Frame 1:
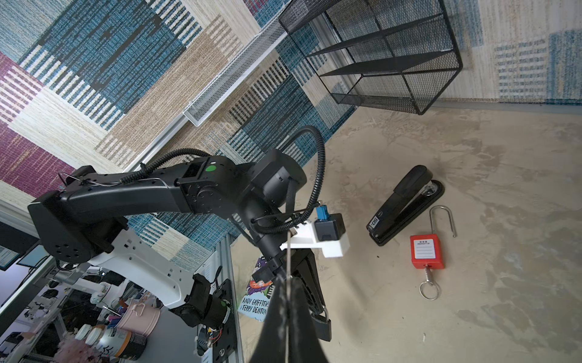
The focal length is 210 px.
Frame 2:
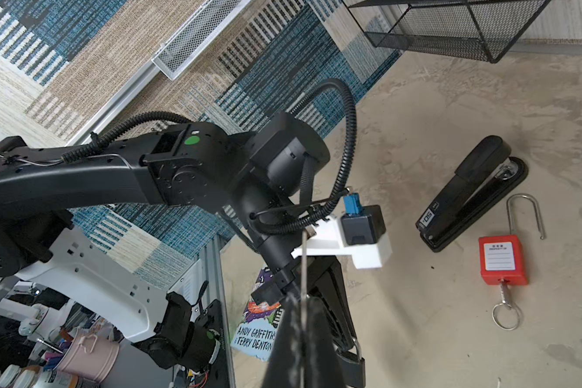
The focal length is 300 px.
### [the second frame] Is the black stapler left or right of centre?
Right.

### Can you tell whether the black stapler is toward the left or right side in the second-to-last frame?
Right.

